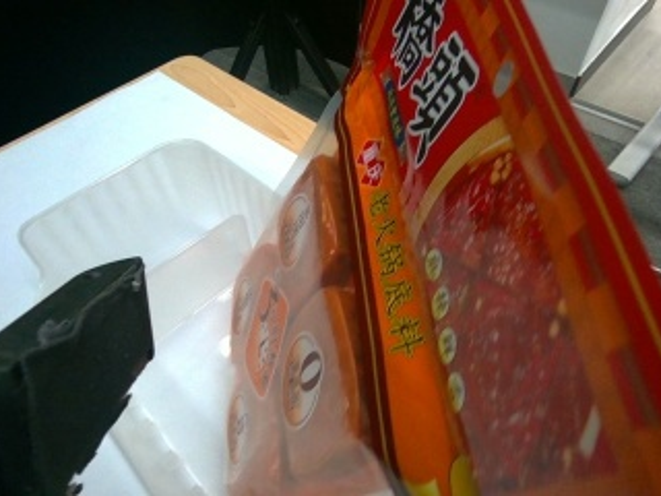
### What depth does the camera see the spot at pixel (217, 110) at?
About 0.478 m from the camera.

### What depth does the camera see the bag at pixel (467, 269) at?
About 0.106 m from the camera.

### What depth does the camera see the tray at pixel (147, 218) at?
About 0.324 m from the camera.

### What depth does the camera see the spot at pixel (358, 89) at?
About 0.186 m from the camera.

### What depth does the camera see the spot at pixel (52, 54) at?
About 0.917 m from the camera.

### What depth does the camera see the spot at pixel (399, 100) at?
About 0.154 m from the camera.

